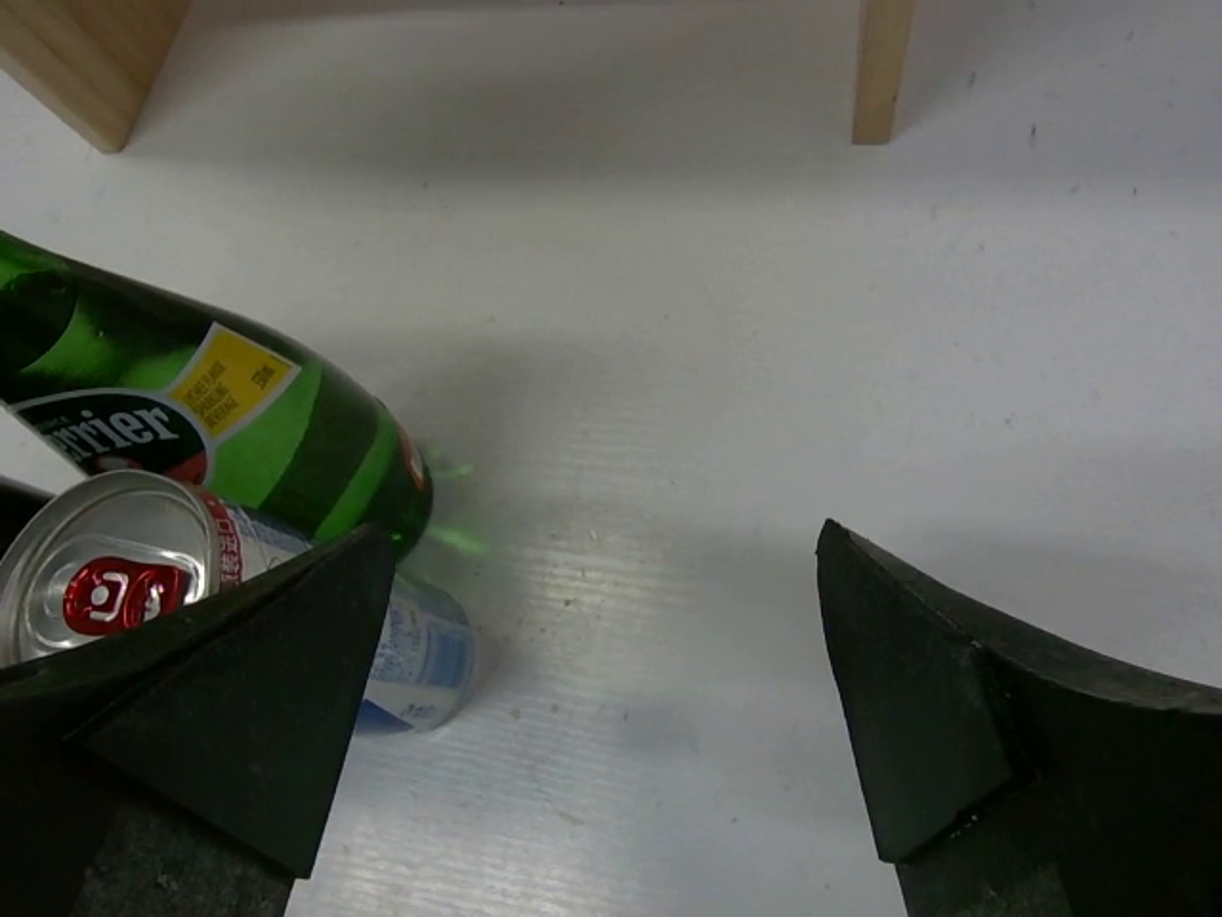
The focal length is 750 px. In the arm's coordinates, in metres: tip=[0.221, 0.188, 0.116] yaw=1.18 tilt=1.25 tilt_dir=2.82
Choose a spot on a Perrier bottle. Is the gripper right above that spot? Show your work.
Perrier bottle: pixel (128, 373)
Spot straight below the gripper: (686, 626)
Error right in the image ≈ -0.104 m
Error up in the image ≈ 0.040 m
Image right, in the arm's axes = (cos(yaw), sin(yaw)) = (cos(1.18), sin(1.18)) = (0.381, 0.925)
Image up, in the arm's axes = (-sin(yaw), cos(yaw)) = (-0.925, 0.381)
Move = error right × image right + error up × image up = -0.104 × (0.381, 0.925) + 0.040 × (-0.925, 0.381) = (-0.077, -0.081) m
Goal = tip + move = (0.221, 0.188) + (-0.077, -0.081) = (0.144, 0.107) m
Length of the move = √((-0.077)² + (-0.081)²) = 0.112 m
Lined up (within 0.02 m)? 0.112 ≥ 0.02, so no
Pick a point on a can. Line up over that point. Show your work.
Can: pixel (134, 545)
Spot straight below the gripper: (686, 626)
Error right in the image ≈ -0.089 m
Error up in the image ≈ 0.000 m
Image right, in the arm's axes = (cos(yaw), sin(yaw)) = (cos(1.18), sin(1.18)) = (0.381, 0.925)
Image up, in the arm's axes = (-sin(yaw), cos(yaw)) = (-0.925, 0.381)
Move = error right × image right + error up × image up = -0.089 × (0.381, 0.925) + 0.000 × (-0.925, 0.381) = (-0.034, -0.082) m
Goal = tip + move = (0.221, 0.188) + (-0.034, -0.082) = (0.187, 0.106) m
Length of the move = √((-0.034)² + (-0.082)²) = 0.089 m
Lined up already (within 0.02 m)? 0.089 ≥ 0.02, so no
